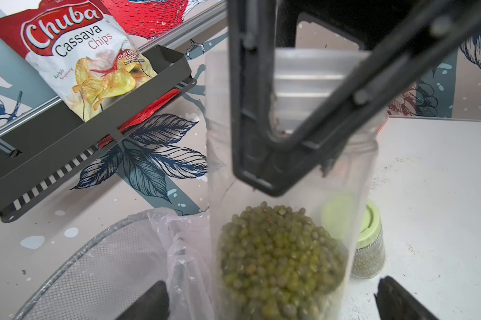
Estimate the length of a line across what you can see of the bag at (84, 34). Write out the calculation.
True size: about 16.2 cm
Edge pixels: (38, 70), (110, 14)
Size in the image = sqrt((110 - 38)^2 + (70 - 14)^2) = 91 px
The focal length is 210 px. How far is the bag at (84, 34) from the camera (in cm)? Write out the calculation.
Depth = focal length * true size / size in the image = 210 * 16.2 / 91 = 37.4 cm
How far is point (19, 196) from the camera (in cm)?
32.3
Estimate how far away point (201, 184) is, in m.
0.703
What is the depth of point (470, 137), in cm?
47.5
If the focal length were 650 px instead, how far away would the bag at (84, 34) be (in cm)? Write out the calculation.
Depth = focal length * true size / size in the image = 650 * 16.2 / 91 = 115.7 cm
